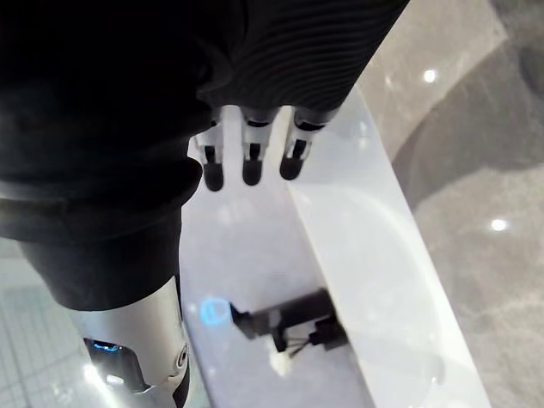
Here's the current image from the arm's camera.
Tell me if the spot at (320,282) is beyond 32cm from the camera. (Y/N)
Y.
Tell me if the spot at (231,208) is beyond 29cm from the camera. (Y/N)
Y.
Tell me if the spot at (175,196) is beyond 12cm from the camera. (Y/N)
N.
Tell me if the spot at (302,43) is beyond 10cm from the camera. (Y/N)
N.
Tell me if the spot at (153,242) is beyond 11cm from the camera. (Y/N)
N.
Tell me if the spot at (491,109) is beyond 7.3cm from the camera. (Y/N)
Y.
